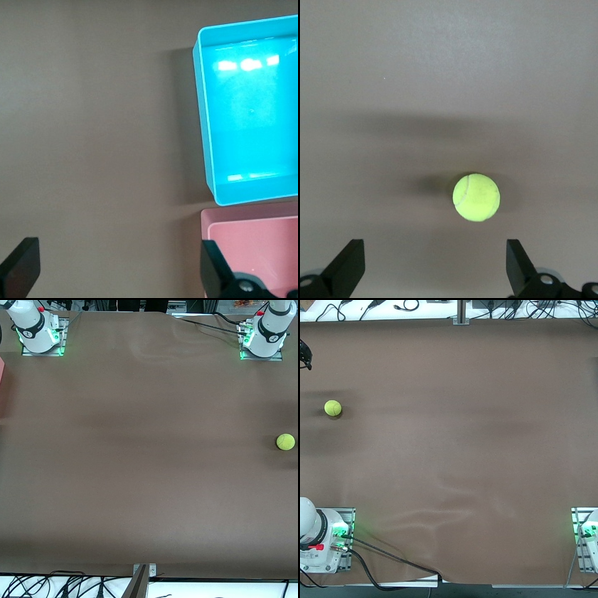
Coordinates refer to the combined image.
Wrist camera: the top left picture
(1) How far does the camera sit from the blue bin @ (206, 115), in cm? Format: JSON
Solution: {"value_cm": 51.0}
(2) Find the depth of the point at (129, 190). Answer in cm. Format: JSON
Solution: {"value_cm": 60.5}
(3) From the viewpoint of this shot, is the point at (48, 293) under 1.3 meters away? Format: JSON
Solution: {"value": true}
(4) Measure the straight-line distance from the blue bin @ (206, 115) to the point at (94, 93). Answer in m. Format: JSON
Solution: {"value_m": 0.236}
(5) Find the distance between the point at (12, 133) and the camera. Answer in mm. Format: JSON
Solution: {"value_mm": 579}
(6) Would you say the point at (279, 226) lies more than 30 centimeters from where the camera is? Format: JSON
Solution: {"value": true}
